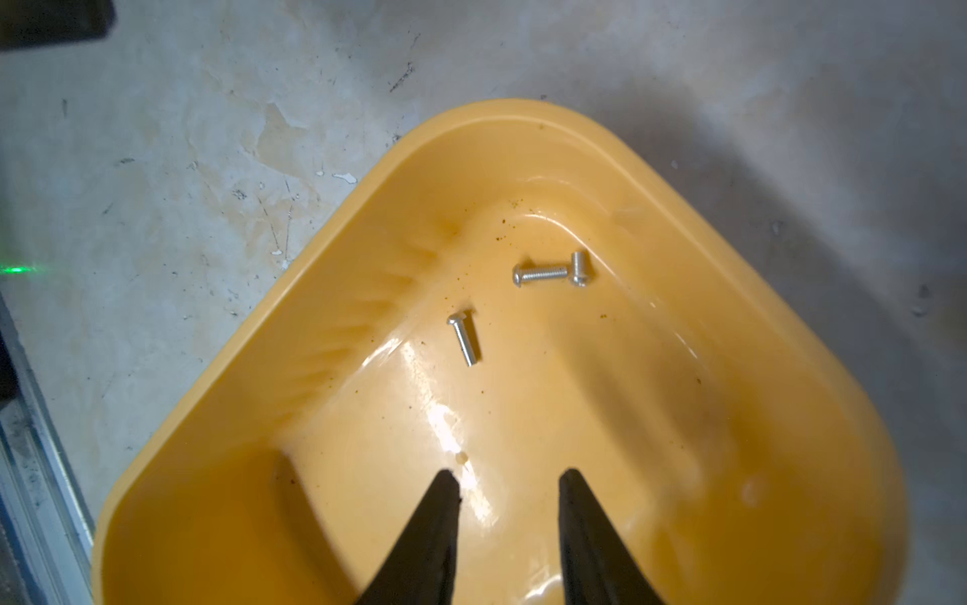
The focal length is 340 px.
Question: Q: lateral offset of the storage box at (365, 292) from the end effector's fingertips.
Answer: left: 5.5 cm

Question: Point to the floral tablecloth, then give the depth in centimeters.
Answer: no floral tablecloth visible

